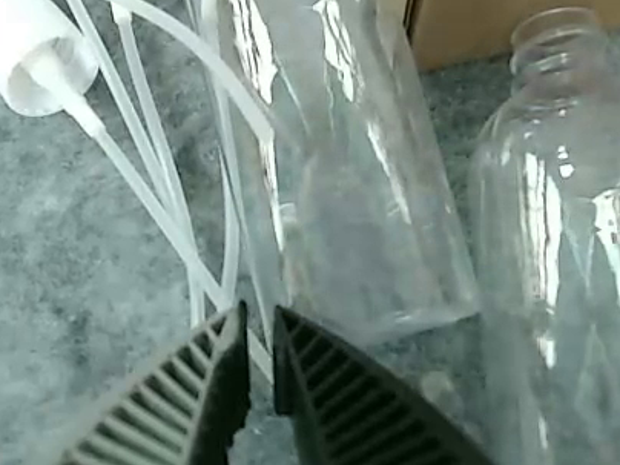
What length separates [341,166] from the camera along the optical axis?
151 millimetres

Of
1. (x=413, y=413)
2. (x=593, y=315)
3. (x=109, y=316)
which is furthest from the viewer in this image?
(x=109, y=316)

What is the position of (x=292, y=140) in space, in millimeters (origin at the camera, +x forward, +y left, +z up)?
(153, 4, 20)

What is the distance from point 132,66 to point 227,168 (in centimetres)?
4.3

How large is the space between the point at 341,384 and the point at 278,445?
0.046 m

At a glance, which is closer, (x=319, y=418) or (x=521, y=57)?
(x=319, y=418)

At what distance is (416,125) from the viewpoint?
6.06 inches

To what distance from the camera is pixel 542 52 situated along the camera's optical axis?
160 mm

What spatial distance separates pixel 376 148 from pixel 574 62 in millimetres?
51

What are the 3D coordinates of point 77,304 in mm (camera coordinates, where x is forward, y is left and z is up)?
(164, 55, -17)

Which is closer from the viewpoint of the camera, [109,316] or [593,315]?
[593,315]

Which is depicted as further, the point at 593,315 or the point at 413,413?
the point at 593,315

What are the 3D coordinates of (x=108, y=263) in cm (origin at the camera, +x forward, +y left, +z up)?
(16.7, 4.8, -0.7)

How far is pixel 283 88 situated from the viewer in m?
0.155

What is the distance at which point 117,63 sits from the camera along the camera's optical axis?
0.601 feet

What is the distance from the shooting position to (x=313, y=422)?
10.3cm

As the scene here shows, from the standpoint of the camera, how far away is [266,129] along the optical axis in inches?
6.00

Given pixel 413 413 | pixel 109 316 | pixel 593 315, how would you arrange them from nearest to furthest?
pixel 413 413
pixel 593 315
pixel 109 316

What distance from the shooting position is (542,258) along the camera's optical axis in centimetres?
14.6

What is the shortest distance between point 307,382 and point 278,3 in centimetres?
8.9

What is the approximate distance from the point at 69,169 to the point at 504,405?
0.118 m

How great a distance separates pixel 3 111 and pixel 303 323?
0.347 feet

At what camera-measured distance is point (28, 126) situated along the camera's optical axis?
180 millimetres
